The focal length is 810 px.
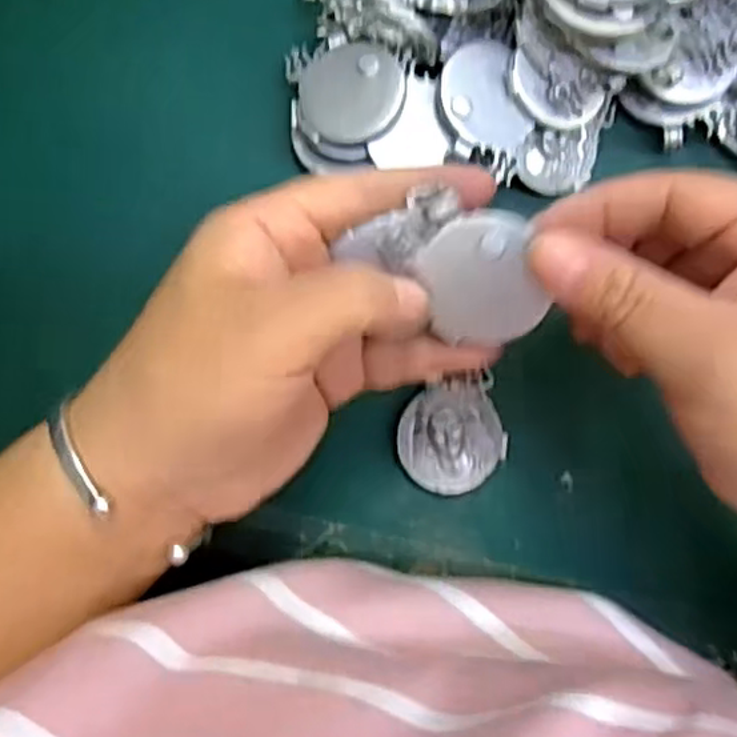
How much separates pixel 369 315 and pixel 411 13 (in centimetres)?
12.6

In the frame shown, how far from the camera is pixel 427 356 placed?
25.4 centimetres

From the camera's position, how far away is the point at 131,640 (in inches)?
8.19

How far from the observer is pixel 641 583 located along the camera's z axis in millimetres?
322

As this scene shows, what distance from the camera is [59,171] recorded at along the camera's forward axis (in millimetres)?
321

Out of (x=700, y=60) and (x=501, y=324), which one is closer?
(x=501, y=324)

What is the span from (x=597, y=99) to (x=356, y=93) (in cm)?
9.0

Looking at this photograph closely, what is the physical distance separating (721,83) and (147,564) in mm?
258

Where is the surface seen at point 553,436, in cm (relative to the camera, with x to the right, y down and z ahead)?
(7.0, 2.5, 31.8)

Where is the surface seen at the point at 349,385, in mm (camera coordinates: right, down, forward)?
(-6, 5, 261)

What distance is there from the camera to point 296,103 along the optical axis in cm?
29.4

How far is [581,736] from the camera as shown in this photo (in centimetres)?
21.4

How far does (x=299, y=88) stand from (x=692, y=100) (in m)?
0.15

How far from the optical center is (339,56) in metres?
0.29

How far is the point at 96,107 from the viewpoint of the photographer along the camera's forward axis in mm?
323

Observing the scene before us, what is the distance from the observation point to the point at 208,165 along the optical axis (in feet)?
1.06

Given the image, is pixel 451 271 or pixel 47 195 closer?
pixel 451 271

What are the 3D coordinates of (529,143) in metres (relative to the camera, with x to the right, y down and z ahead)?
(0.060, -0.085, 0.299)

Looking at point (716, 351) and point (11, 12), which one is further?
point (11, 12)

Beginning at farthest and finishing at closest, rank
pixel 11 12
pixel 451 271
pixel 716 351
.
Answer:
pixel 11 12
pixel 451 271
pixel 716 351

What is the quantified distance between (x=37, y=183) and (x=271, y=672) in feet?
0.70

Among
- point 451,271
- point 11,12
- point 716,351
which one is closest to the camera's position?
point 716,351

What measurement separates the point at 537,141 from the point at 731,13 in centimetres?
8.2
